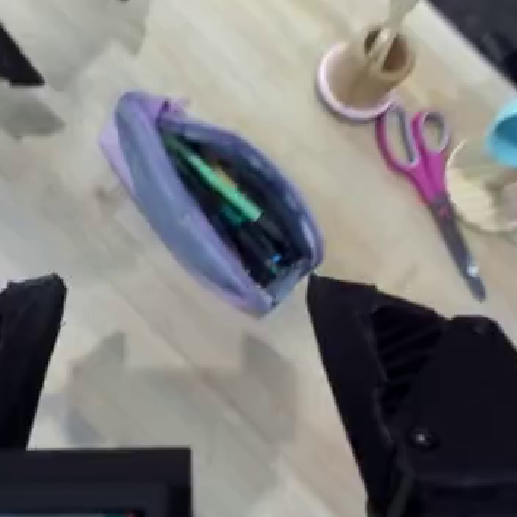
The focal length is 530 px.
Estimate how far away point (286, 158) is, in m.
0.514
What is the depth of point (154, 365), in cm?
46.4
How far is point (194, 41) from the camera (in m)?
0.522
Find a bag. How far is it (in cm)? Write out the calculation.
Position in the image: (149, 114)
Endpoints: (117, 103), (295, 282)
Size in the image = √((295 - 117)² + (282 - 103)²) = 252 px
True size ≈ 20.6 cm
Depth = focal length × true size / size in the image = 530 × 20.6 / 252 = 43.3 cm
